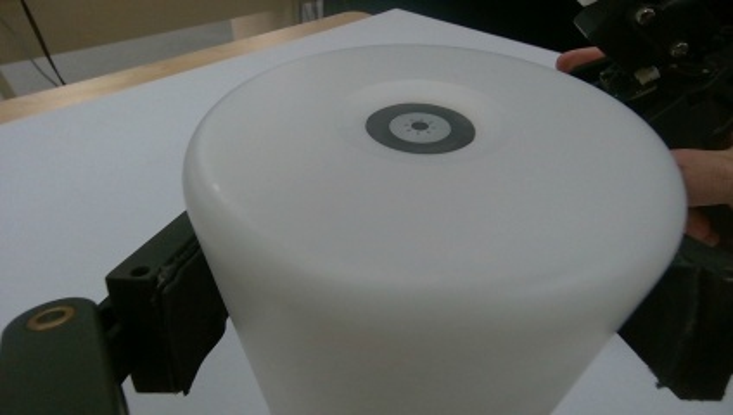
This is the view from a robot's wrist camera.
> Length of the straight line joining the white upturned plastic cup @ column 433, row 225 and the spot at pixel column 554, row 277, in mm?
Just about 16 mm.
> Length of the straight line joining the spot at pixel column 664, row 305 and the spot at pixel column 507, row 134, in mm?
Just about 43 mm.
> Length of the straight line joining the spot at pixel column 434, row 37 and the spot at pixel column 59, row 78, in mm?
Just about 1390 mm.
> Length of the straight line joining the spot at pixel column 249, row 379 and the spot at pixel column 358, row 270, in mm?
Just about 134 mm.
